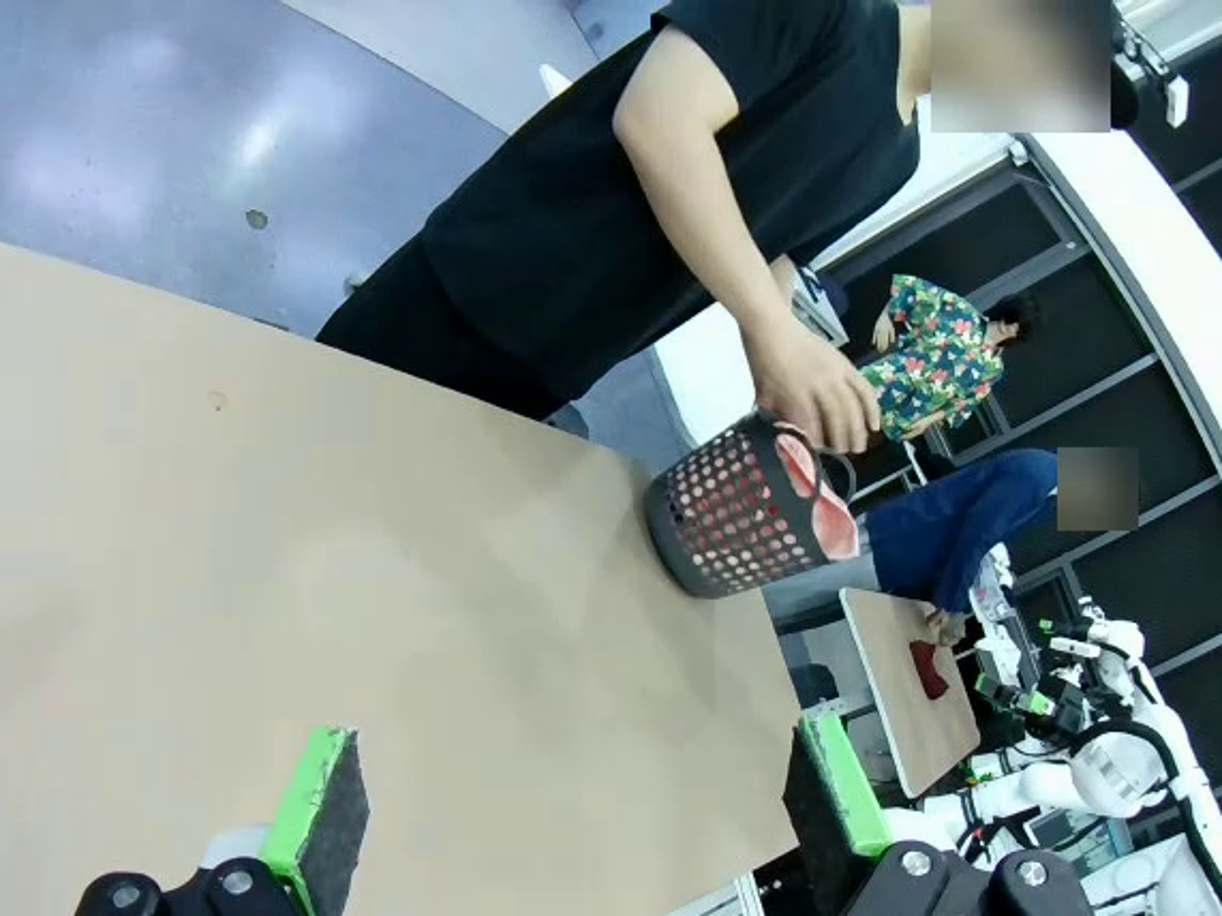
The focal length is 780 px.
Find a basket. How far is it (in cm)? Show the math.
Position in the image: (732, 529)
Edges: (718, 436), (787, 574)
Apparent span = sqrt((787 - 718)^2 + (574 - 436)^2) = 154 px
Physical span: about 19.9 cm
Depth = focal length * physical span / apparent span = 780 * 19.9 / 154 = 100.8 cm
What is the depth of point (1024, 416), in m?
3.898
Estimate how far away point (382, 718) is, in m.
0.586
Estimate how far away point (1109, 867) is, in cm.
238.9
